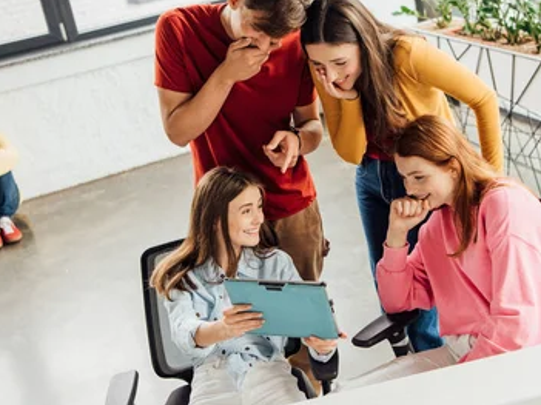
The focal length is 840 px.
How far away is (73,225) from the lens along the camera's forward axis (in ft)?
16.5

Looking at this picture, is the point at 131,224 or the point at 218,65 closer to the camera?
the point at 218,65

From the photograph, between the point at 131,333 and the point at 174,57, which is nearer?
the point at 174,57

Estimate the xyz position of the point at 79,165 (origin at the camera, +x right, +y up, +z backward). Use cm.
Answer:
(-126, 24, -568)

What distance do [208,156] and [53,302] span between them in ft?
6.67

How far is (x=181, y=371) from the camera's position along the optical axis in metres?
2.24

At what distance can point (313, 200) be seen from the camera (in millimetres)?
2505

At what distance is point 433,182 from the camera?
6.53ft

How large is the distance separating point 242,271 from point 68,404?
51.9 inches

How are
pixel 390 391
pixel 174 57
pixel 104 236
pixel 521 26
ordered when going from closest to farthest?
pixel 390 391
pixel 174 57
pixel 521 26
pixel 104 236

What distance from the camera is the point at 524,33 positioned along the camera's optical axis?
370cm

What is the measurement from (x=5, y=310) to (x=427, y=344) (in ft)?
7.77

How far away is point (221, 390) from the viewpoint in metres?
2.18

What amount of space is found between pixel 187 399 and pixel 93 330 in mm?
1682

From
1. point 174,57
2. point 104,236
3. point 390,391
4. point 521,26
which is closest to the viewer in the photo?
point 390,391

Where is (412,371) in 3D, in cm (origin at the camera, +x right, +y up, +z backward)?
(36, -43, -213)

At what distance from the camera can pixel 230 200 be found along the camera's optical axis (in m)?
2.19

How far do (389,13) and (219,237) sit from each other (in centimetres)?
360

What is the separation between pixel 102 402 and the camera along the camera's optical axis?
3.22 m

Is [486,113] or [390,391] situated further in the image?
[486,113]

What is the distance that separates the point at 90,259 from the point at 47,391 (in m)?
1.23

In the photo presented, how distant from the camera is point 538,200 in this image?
6.60ft

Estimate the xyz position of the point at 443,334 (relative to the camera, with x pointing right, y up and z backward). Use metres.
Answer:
(0.44, -0.34, -2.13)
